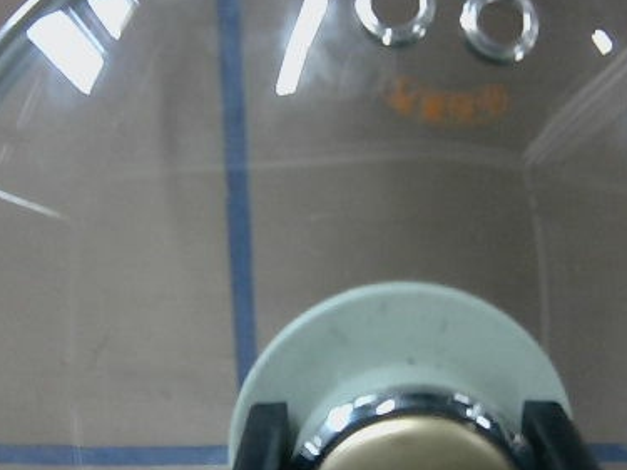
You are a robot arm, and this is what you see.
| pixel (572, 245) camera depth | 34 centimetres. |
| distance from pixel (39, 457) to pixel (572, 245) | 26 centimetres. |
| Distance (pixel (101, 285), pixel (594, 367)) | 23 centimetres. |
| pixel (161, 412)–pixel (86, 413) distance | 3 centimetres. |
